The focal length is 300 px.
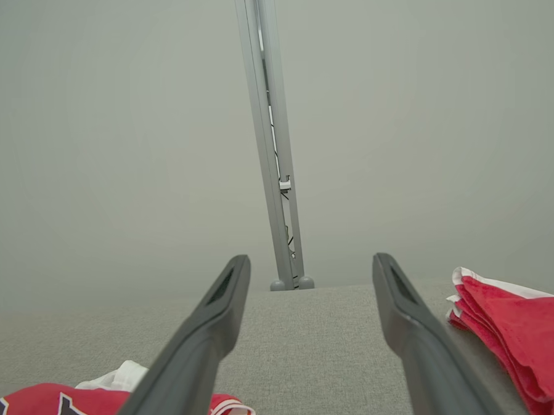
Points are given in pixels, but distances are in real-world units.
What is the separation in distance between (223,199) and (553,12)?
2.521 ft

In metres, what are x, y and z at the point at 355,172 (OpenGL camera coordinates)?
(0.174, 0.080, -0.679)

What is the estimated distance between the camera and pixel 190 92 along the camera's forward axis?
67.0 centimetres

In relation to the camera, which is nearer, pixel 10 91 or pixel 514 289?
pixel 514 289

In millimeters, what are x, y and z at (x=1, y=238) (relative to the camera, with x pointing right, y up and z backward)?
(-692, -80, -805)

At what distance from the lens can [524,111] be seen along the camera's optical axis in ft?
1.958

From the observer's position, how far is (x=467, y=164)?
2.097 feet

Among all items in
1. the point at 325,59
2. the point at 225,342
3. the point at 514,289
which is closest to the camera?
the point at 225,342

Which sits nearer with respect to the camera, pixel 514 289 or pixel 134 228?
pixel 514 289

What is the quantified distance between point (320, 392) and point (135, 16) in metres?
0.733

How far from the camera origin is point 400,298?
0.255 ft

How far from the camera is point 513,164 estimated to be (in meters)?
0.625

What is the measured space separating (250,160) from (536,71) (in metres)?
0.615

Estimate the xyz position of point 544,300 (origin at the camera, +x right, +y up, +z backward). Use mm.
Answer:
(264, -91, -266)

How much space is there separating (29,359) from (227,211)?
0.437 m

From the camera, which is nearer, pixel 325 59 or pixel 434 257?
pixel 325 59

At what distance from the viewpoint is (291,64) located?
0.643 metres

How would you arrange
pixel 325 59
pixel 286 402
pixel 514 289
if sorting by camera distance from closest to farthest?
pixel 286 402
pixel 514 289
pixel 325 59

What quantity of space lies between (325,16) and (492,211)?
55.1 centimetres

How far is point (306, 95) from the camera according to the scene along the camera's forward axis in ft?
2.144

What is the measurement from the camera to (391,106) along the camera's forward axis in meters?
0.636

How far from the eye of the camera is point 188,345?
0.224ft

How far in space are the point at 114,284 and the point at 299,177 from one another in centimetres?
54.9
